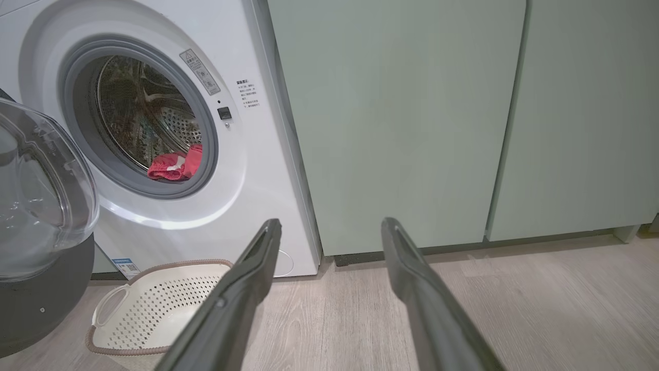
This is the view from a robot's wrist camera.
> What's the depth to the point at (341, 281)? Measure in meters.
0.75 m
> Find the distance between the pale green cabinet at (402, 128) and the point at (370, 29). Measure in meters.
0.19 m
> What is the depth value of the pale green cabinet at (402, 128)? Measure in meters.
0.52 m
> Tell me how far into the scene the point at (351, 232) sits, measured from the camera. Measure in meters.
0.67 m
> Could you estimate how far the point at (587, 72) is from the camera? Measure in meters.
0.45 m
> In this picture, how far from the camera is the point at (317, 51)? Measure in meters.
0.45 m
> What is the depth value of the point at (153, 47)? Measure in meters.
0.45 m
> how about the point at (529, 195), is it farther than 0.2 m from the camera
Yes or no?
yes
